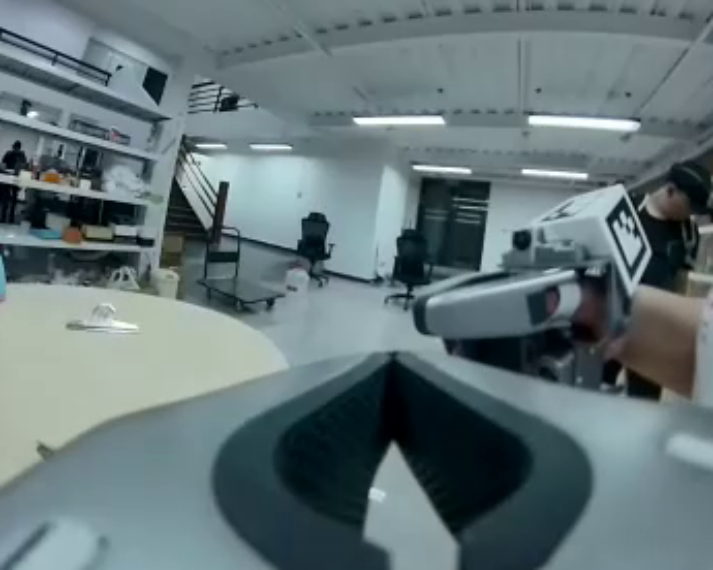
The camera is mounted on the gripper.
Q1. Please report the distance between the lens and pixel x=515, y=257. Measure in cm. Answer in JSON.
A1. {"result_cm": 21.7}

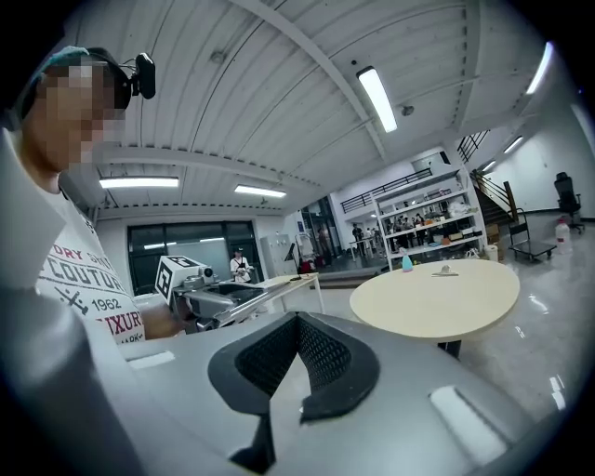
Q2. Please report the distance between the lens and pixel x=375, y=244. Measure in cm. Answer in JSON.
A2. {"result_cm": 461.0}

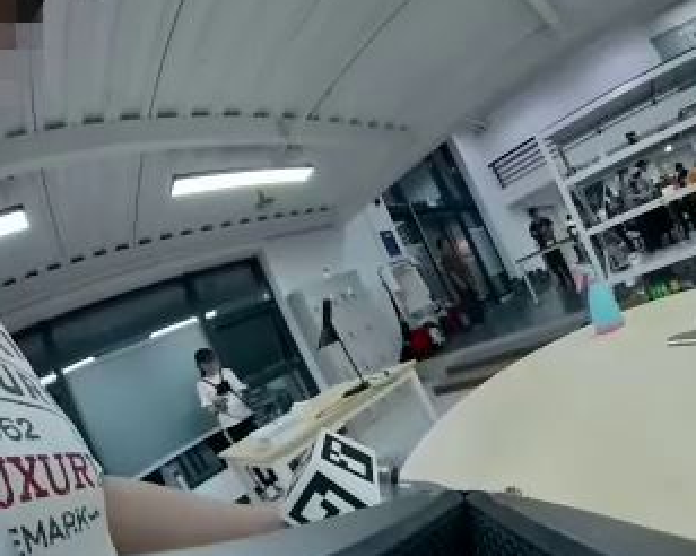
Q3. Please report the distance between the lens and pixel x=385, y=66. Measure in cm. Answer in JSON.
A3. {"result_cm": 248.5}

